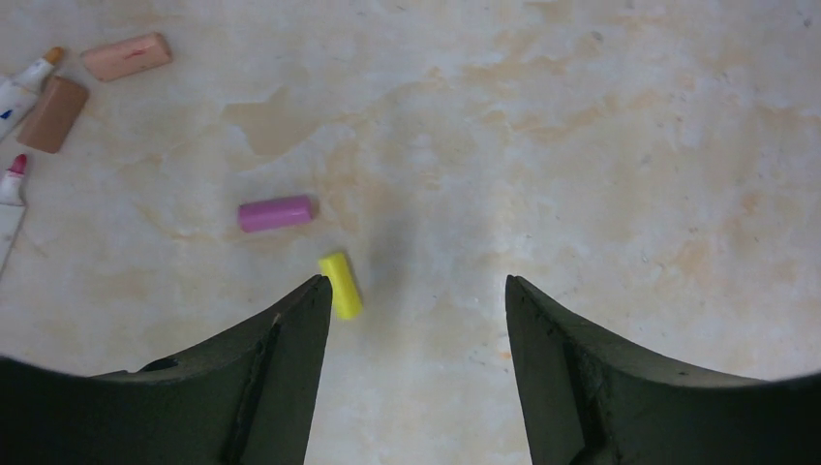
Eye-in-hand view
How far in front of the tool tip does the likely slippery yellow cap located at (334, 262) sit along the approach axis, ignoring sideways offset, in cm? roughly 3.2 cm
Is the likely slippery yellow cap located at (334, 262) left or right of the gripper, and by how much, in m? left 0.038 m
